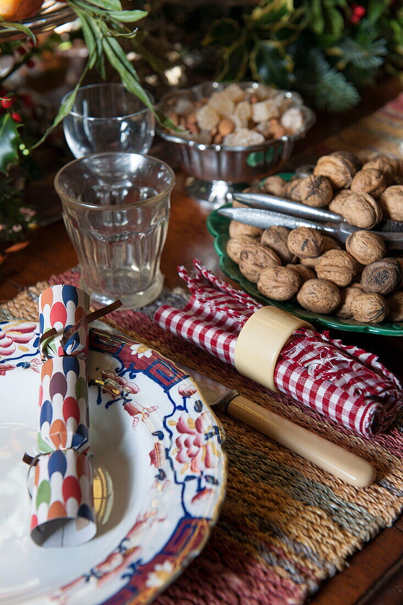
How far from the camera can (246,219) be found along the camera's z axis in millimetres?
606

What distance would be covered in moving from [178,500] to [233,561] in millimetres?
61

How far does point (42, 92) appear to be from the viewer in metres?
1.03

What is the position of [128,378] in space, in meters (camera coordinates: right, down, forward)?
(-0.06, 0.06, 0.44)

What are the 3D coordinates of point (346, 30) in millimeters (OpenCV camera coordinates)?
(282, -530, 1090)

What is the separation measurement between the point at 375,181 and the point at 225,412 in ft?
0.98

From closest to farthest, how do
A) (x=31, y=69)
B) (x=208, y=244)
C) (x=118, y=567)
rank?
(x=118, y=567) → (x=208, y=244) → (x=31, y=69)

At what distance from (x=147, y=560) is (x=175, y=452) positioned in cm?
8

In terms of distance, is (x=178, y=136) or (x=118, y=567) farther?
(x=178, y=136)

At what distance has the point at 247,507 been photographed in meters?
0.40

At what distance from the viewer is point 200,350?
54cm

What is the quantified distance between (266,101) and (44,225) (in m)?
0.36

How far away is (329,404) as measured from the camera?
0.44 meters

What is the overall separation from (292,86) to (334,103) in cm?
9

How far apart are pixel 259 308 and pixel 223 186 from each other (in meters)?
0.34

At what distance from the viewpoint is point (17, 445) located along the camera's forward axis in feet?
1.34

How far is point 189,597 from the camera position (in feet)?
1.12

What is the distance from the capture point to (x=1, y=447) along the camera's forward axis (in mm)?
407

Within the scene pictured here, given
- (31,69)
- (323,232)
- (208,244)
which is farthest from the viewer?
(31,69)

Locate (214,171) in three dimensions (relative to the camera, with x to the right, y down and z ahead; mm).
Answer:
(18, -181, 776)

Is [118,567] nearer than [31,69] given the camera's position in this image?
Yes

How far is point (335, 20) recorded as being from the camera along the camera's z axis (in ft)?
3.40

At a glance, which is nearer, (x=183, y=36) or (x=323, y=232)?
(x=323, y=232)
